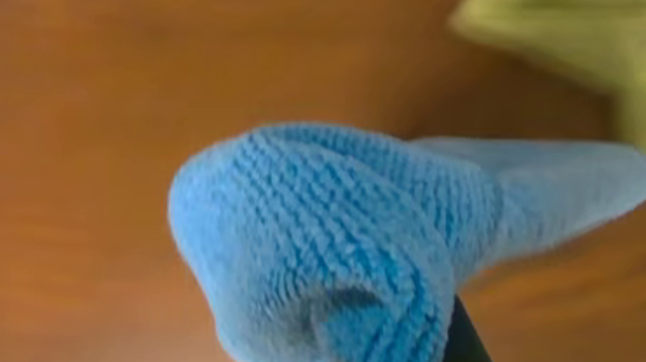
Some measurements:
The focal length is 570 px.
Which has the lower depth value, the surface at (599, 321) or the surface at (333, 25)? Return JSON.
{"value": "surface at (599, 321)"}

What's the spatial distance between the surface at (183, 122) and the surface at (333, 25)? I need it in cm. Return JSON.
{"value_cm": 13}

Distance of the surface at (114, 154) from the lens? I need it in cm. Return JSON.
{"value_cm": 42}

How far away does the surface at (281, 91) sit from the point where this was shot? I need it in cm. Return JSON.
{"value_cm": 40}

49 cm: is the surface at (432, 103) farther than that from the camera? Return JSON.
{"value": false}

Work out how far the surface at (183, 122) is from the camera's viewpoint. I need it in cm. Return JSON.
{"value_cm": 41}

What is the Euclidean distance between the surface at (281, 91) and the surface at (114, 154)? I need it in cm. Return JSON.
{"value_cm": 13}

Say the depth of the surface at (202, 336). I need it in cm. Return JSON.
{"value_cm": 39}

